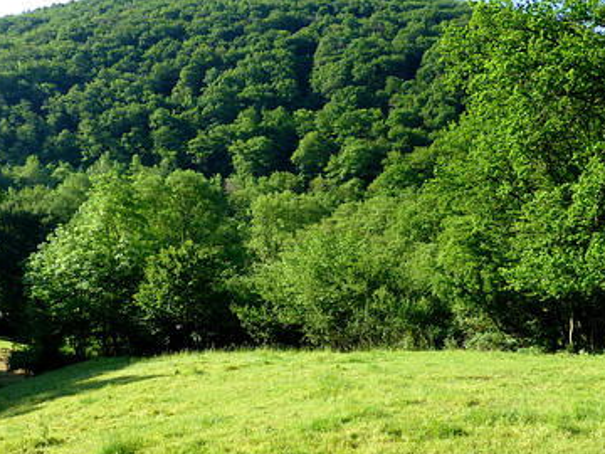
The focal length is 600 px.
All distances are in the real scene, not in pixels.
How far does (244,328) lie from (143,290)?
5917mm

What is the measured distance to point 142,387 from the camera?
17.6 metres

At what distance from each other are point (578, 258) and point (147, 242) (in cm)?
2759

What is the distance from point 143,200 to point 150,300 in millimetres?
22575

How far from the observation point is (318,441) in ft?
33.4

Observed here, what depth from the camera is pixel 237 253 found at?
46.4m

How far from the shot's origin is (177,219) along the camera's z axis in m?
52.6

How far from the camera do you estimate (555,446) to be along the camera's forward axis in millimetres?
9378

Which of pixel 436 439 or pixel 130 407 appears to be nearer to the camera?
pixel 436 439

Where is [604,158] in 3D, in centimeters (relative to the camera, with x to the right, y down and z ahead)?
(1109, -242, 2321)

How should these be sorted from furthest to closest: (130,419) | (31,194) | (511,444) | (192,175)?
1. (31,194)
2. (192,175)
3. (130,419)
4. (511,444)

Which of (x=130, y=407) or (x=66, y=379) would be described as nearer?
(x=130, y=407)

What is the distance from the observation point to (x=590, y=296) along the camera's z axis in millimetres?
26021

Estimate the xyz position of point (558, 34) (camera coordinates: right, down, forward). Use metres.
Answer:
(9.27, -6.88, 23.30)

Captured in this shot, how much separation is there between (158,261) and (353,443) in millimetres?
24410

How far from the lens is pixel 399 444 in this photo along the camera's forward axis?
9.88 m

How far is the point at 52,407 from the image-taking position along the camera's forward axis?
16220mm

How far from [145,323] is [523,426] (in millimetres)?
24124

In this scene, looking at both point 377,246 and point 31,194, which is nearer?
point 377,246

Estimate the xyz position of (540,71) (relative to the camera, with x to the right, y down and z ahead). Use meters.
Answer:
(8.45, -5.44, 22.71)

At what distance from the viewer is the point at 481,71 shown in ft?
91.1

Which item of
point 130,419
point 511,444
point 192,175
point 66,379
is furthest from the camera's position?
point 192,175

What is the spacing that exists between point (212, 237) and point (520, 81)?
33775mm
